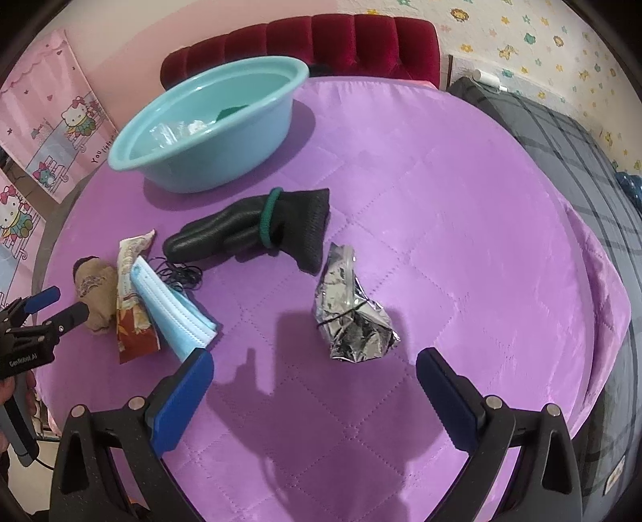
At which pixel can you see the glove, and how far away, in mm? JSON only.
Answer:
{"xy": [257, 229], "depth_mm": 177}

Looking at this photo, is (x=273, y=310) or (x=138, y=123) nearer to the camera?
(x=273, y=310)

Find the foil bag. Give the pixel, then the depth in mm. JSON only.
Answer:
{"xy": [353, 317], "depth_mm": 147}

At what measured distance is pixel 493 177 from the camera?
213 millimetres

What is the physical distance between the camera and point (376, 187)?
22.6 centimetres

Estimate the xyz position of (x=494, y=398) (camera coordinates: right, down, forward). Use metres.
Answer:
(0.063, 0.042, 0.063)

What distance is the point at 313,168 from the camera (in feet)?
0.82

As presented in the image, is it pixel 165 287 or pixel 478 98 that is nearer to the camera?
pixel 165 287

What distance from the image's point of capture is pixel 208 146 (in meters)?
0.18

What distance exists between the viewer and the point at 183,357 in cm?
16.4

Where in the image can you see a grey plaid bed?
(562, 153)

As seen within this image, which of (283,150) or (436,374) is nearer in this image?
(436,374)

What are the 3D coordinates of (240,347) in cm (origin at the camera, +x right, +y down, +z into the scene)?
(-5.9, 5.3, 18.0)

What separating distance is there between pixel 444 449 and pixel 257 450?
0.446 ft

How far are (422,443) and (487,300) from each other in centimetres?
12.1

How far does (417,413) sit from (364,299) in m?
0.09

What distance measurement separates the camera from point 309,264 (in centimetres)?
18.5

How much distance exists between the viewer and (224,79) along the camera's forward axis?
28.1cm

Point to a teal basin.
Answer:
[213, 121]

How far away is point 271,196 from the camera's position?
0.18 metres

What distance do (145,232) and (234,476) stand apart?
281mm
